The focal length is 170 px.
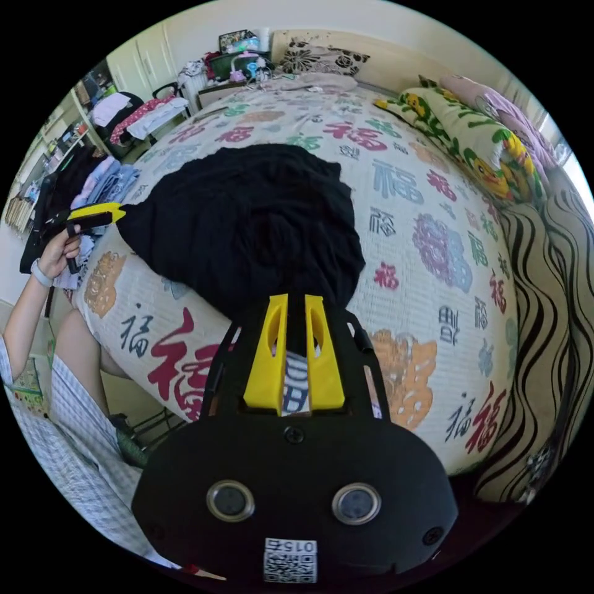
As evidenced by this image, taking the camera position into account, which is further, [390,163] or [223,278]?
[390,163]

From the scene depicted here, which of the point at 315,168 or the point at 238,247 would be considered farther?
the point at 315,168

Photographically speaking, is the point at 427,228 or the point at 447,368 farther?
the point at 427,228

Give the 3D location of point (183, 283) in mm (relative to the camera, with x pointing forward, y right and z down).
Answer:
(276, -208, -34)

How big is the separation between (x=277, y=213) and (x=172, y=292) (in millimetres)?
242

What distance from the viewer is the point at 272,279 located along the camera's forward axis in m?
0.261

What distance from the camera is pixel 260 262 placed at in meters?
0.271

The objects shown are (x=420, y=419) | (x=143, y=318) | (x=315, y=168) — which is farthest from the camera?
(x=315, y=168)

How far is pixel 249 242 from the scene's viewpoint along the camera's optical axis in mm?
281

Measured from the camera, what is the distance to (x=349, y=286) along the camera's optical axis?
0.871ft

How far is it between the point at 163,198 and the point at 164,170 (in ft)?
0.676

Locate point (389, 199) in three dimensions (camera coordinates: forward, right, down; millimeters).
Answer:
(318, 204, -227)

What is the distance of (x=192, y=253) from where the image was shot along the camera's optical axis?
273mm

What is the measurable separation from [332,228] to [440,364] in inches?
12.45

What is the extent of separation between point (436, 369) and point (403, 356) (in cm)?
8.5

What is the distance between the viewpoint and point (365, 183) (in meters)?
0.327

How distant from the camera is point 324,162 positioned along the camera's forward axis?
33.2 cm

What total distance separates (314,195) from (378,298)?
0.218 m

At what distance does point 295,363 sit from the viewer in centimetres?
24.6

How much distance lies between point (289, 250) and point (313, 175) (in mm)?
189

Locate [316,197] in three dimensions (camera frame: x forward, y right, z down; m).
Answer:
(0.287, 0.034, -0.191)

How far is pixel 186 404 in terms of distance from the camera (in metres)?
0.234

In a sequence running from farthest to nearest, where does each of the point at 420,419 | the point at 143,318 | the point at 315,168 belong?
the point at 315,168 → the point at 143,318 → the point at 420,419
